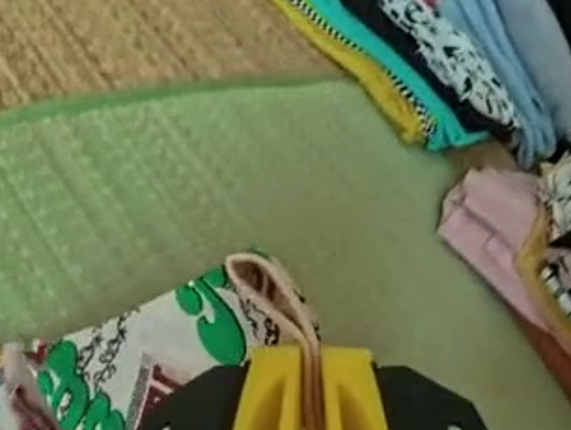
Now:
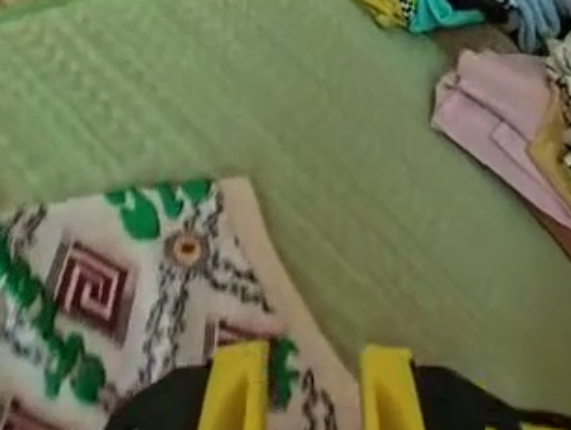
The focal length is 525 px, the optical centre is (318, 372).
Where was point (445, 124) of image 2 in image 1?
[448, 235]
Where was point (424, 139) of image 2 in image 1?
[431, 247]
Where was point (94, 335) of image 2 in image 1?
hidden
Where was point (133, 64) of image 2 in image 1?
[215, 163]
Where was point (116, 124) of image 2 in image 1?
[204, 215]
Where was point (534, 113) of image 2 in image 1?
[522, 229]
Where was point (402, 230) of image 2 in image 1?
[408, 323]
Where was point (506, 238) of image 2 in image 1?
[489, 334]
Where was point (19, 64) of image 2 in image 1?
[129, 149]
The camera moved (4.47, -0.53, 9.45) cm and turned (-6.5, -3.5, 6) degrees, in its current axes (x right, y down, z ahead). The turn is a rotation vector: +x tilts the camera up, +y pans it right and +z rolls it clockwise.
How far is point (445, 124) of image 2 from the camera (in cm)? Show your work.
Match in image 1: (448, 235)
Lens distortion: too large to triangulate
Depth by eye ≈ 46.8 cm
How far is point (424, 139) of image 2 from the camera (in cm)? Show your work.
Match in image 1: (431, 247)
Lens distortion: too large to triangulate
Depth by eye ≈ 45.8 cm
